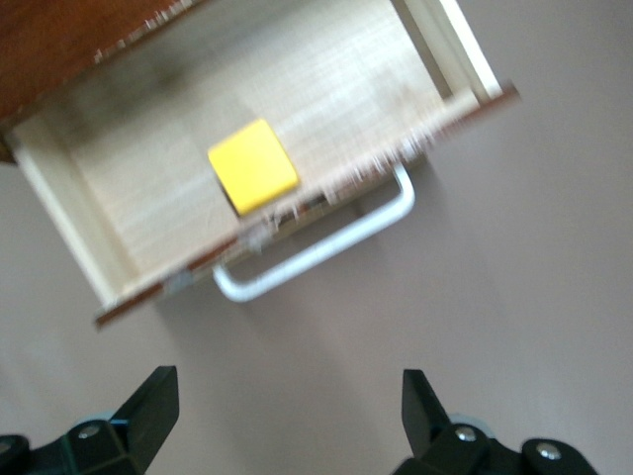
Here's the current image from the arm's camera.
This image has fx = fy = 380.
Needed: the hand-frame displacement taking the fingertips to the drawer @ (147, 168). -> Left: 5.2 in, up: 3.9 in, forward: 6.7 in
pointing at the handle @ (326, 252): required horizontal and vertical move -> Right: 0.7 in, up: 1.4 in
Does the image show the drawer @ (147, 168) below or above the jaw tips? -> Above
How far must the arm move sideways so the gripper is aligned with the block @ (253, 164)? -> Left: 1.4 in
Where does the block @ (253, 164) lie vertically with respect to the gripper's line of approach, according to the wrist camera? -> Up: 3.9 in
